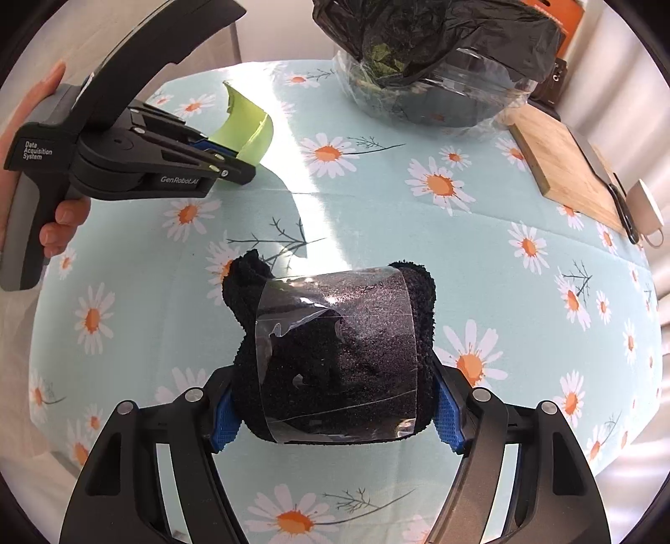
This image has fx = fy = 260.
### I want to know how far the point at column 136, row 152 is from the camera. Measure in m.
0.077 m.

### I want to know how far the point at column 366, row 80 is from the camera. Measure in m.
0.187 m.

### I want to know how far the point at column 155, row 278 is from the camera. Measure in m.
0.165 m.

